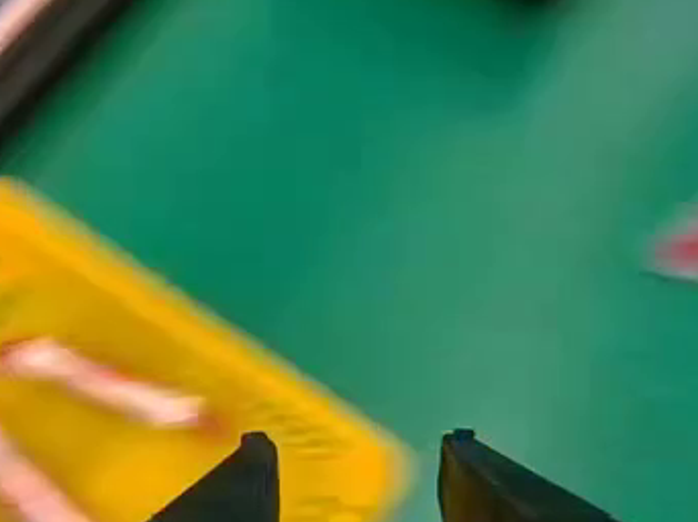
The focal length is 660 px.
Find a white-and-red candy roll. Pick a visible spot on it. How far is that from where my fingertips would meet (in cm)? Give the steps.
Where the fingertips would meet: at (362, 462), depth ≈ 11.0 cm
White-and-red candy roll: at (39, 357), depth ≈ 22.6 cm
Ahead = object depth − fingertip depth = 22.6 − 11.0 = 11.6 cm
Right of the fingertips ≈ -10.0 cm
Down from the fingertips ≈ -1.5 cm
Straight-line distance = √(ahead² + right² + down²) = √(11.6² + (-10.0)² + (-1.5)²) = 15.4 cm
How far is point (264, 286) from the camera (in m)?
0.25
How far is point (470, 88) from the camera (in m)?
0.28
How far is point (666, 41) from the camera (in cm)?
29.4
